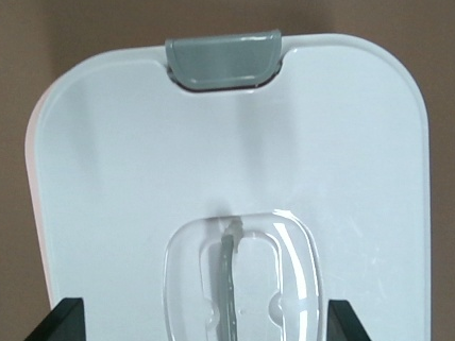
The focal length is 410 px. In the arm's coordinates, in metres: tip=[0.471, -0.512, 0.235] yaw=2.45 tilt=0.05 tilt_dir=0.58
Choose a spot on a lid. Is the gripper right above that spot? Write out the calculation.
Lid: pixel (205, 217)
Going straight down, the gripper lands at: (217, 246)
Gap right in the image ≈ -0.007 m
Gap up in the image ≈ 0.019 m
Image right, in the arm's axes = (cos(yaw), sin(yaw)) = (cos(2.45), sin(2.45)) = (-0.770, 0.638)
Image up, in the arm's axes = (-sin(yaw), cos(yaw)) = (-0.638, -0.770)
Move = gap right × image right + gap up × image up = -0.007 × (-0.770, 0.638) + 0.019 × (-0.638, -0.770) = (-0.007, -0.019) m
Goal = tip + move = (0.471, -0.512) + (-0.007, -0.019) = (0.464, -0.531) m
Distance to move = √((-0.007)² + (-0.019)²) = 0.02025 m
Lined up (within 0.02 m)? 0.02025 ≥ 0.02, so no
